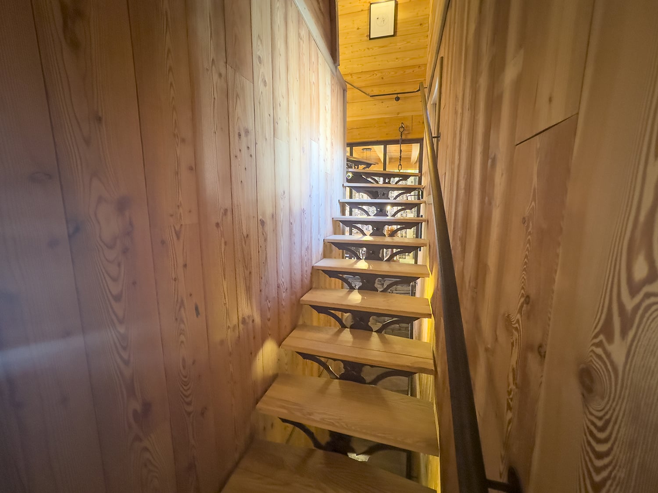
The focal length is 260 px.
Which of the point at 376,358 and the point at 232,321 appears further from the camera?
the point at 376,358

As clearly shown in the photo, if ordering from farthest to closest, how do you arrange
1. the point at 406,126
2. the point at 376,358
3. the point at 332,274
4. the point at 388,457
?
the point at 406,126 → the point at 388,457 → the point at 332,274 → the point at 376,358

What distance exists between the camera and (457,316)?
0.59 meters

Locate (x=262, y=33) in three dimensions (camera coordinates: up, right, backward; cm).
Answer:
(110, -34, -136)

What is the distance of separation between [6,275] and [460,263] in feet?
4.42

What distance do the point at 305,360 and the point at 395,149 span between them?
4.63 m

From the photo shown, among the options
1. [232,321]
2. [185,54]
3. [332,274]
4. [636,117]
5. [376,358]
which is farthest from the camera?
[332,274]

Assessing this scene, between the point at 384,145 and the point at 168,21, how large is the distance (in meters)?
4.46

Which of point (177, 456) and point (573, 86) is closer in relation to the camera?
point (573, 86)

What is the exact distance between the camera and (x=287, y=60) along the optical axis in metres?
1.66

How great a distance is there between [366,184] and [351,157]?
4.58 ft

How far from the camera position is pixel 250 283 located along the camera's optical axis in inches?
53.0

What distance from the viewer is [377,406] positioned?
1.39 meters

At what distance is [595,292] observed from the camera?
1.15 feet

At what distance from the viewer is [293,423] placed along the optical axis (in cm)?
148

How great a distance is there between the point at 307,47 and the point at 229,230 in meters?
1.66

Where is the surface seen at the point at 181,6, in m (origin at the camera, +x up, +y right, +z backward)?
(0.81, -0.50, -0.89)

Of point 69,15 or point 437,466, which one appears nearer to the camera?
point 69,15

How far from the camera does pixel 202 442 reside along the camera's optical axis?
105cm

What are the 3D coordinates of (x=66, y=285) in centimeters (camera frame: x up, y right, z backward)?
(-9, -60, -60)

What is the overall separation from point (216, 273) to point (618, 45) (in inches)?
46.6

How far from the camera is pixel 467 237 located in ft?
3.46

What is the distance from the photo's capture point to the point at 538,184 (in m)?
0.51
